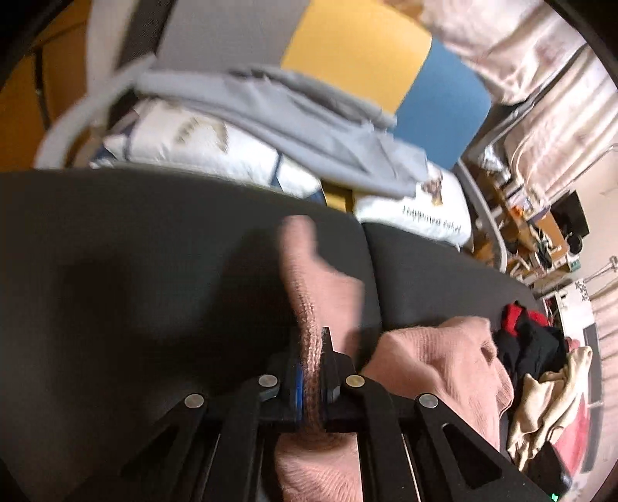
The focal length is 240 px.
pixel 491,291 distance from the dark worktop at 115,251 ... 66 cm
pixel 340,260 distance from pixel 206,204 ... 17 cm
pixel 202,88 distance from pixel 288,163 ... 29 cm
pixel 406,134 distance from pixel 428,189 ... 22 cm
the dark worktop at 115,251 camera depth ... 17 cm
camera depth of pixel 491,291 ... 42 cm
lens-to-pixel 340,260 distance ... 28 cm
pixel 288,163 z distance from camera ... 47 cm
